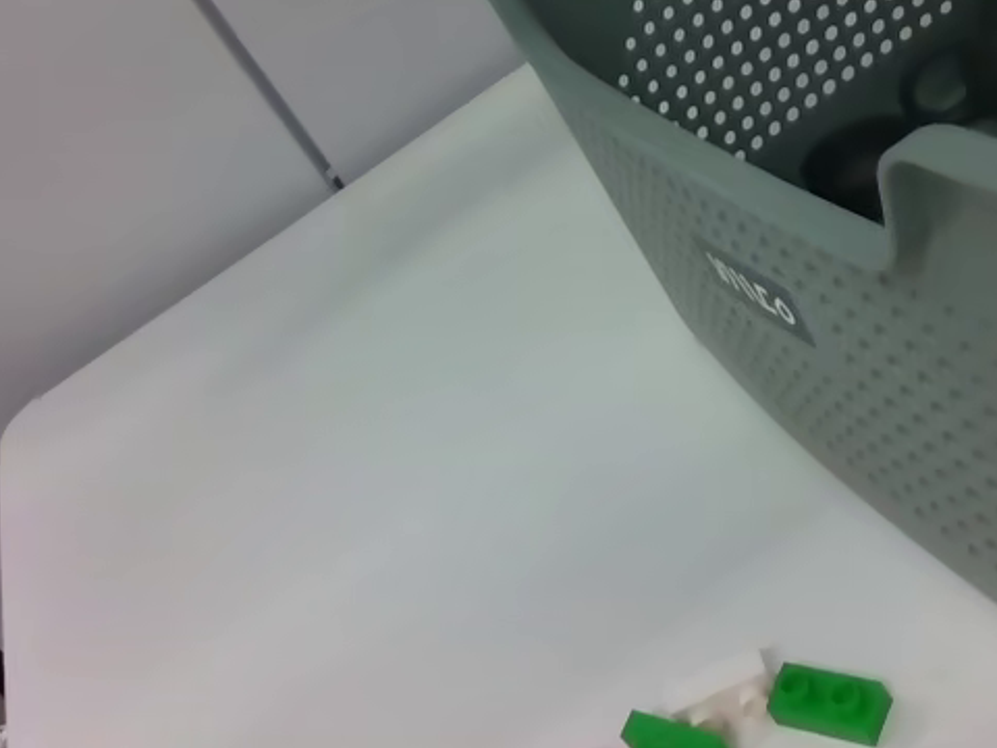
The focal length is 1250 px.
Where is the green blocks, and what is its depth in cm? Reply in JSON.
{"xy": [831, 701], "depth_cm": 35.3}
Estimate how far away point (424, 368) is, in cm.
59.2
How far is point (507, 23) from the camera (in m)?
0.395
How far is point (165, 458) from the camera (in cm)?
64.2
